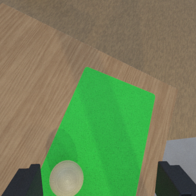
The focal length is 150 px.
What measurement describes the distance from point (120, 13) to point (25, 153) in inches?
63.62

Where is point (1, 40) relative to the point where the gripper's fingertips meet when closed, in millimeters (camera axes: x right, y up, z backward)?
(-266, 204, -320)

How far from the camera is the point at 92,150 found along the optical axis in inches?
14.19

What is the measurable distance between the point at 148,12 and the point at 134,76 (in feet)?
4.99

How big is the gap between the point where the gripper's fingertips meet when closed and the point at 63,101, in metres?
0.32

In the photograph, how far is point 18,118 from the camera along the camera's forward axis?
1.140 feet

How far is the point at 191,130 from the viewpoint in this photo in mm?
1264

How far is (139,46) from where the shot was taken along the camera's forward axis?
1.45 m

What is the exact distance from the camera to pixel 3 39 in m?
0.41

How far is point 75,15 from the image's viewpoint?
1417 millimetres

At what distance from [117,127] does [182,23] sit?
1.80m

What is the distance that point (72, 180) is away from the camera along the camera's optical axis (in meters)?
0.27

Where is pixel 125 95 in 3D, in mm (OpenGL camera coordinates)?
(76, 9, -430)

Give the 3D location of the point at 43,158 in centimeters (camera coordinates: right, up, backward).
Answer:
(-12.1, -13.4, -33.2)

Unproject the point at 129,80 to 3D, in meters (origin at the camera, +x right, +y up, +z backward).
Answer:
(0.093, 0.050, -0.450)

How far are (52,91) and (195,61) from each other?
5.293ft

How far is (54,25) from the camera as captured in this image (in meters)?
1.33

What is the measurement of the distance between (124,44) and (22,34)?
1.14m

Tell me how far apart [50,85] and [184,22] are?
1.88 metres

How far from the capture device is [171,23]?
5.436ft
